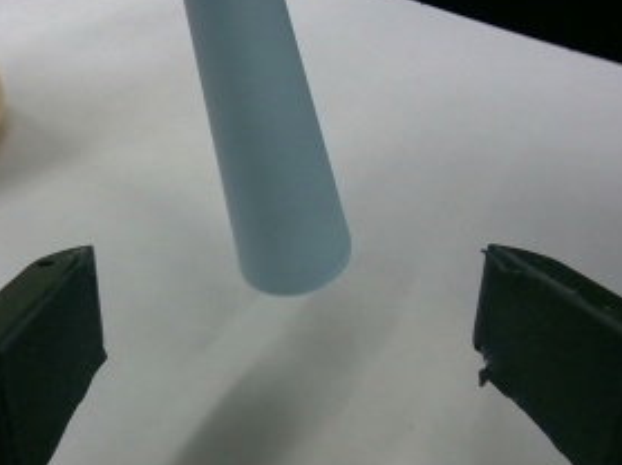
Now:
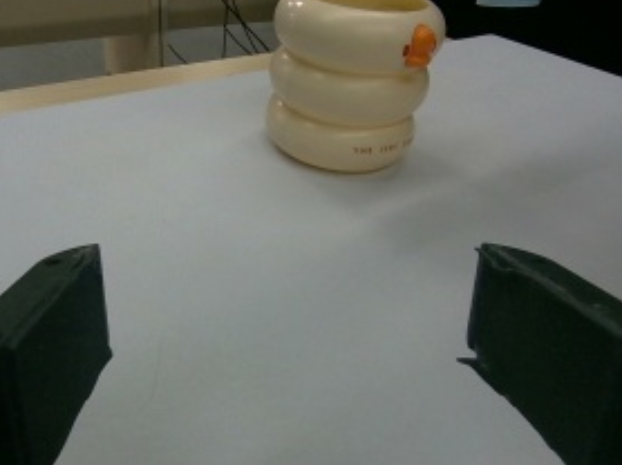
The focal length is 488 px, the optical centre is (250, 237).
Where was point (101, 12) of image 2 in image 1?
out of view
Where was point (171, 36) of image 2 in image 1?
out of view
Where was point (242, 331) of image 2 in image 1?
out of view
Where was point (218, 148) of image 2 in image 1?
out of view
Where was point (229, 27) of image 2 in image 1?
out of view
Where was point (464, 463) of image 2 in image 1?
out of view
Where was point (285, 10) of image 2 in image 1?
out of view
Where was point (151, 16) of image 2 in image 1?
out of view
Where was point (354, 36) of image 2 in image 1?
out of view
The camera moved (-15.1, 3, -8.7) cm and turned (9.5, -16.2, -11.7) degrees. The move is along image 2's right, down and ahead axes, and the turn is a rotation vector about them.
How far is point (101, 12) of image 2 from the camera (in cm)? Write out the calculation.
Match in image 1: out of view, so can't triangulate
Estimated depth ≈ 158.5 cm
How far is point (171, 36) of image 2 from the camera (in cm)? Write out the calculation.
Match in image 1: out of view, so can't triangulate
Estimated depth ≈ 171.8 cm
